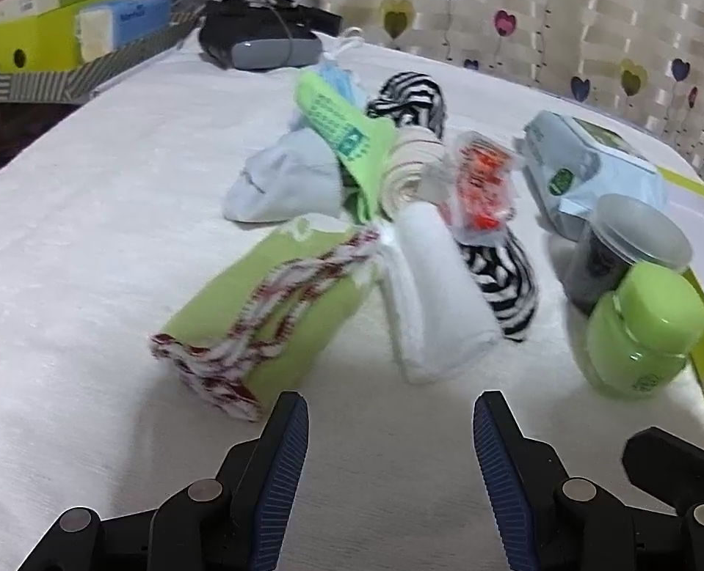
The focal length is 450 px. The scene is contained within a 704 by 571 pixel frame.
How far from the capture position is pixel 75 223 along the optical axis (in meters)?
0.248

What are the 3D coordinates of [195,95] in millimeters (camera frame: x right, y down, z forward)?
(-159, -188, 405)

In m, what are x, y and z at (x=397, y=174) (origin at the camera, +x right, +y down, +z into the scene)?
(0.027, -0.067, 0.267)

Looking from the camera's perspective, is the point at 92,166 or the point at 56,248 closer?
the point at 56,248

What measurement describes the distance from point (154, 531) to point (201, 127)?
350 millimetres

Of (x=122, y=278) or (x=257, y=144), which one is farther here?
(x=257, y=144)

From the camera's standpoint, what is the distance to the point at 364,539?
0.146m

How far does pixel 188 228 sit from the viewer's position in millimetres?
258

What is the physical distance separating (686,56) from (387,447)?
0.907 m

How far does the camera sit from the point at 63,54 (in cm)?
43.0

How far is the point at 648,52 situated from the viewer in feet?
2.120

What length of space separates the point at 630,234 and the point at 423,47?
2.050 ft

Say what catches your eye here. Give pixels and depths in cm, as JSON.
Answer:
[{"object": "white-covered tabletop", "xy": [22, 303], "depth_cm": 19.7}, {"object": "rolled white towel", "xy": [440, 303], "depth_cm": 20.4}, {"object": "pale sock", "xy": [279, 179], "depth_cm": 24.2}, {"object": "black-and-white striped fabric", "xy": [506, 281], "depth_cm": 22.9}, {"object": "folded green cloth", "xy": [271, 318], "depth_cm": 17.3}]

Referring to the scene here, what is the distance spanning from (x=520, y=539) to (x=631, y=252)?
0.197m

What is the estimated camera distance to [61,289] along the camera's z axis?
0.209 m

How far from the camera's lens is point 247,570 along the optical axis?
6.4 cm

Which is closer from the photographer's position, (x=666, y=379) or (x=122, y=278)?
(x=666, y=379)

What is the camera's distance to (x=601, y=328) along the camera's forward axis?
207mm
